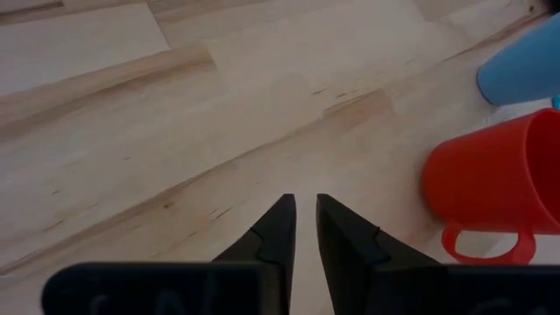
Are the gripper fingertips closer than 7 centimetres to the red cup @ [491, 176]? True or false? false
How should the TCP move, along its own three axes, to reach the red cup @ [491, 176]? right by 13.2 centimetres; down by 2.0 centimetres; forward by 8.0 centimetres
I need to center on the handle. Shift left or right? right
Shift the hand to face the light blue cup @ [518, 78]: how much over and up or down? right by 22.6 centimetres; up by 3.7 centimetres
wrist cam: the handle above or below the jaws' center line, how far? down by 5.8 centimetres
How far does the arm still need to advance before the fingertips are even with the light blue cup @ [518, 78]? 19.6 centimetres
